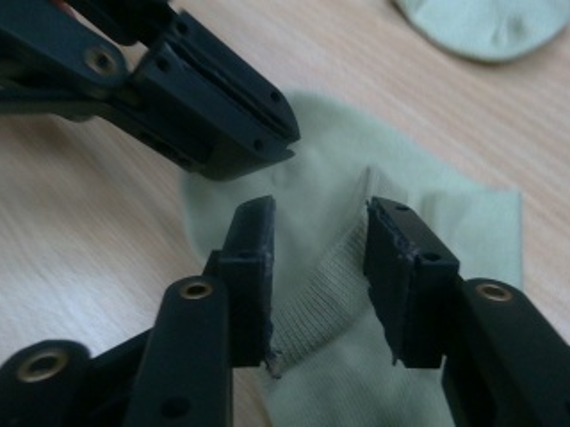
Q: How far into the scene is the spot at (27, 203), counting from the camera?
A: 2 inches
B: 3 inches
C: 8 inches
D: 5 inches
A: D
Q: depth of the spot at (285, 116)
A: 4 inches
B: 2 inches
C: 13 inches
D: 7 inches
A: A
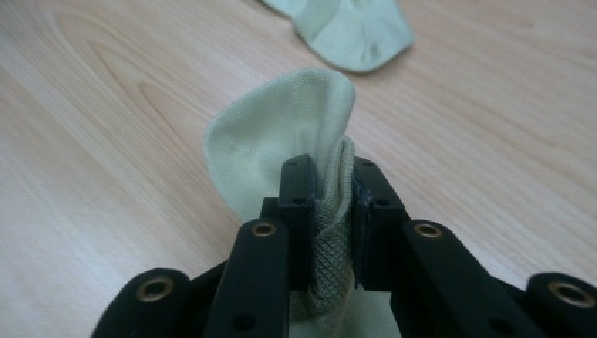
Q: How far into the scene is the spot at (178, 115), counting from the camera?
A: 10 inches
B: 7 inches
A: B
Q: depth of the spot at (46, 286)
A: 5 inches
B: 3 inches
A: A
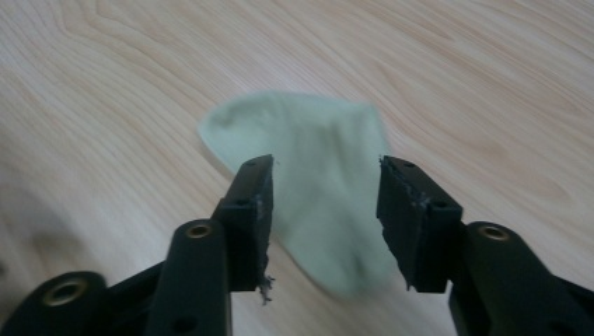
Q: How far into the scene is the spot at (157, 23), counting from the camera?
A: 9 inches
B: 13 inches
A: A
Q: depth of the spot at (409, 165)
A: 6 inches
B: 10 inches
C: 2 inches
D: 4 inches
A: D
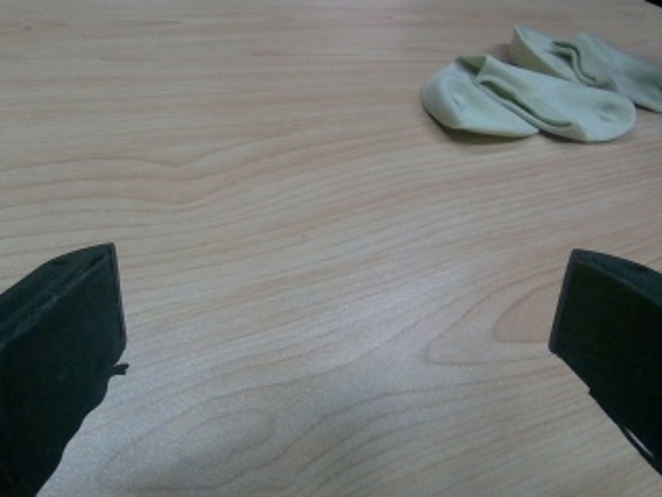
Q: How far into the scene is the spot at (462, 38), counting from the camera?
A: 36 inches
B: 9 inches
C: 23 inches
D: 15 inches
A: D
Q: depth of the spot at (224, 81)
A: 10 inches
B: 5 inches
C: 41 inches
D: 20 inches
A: A
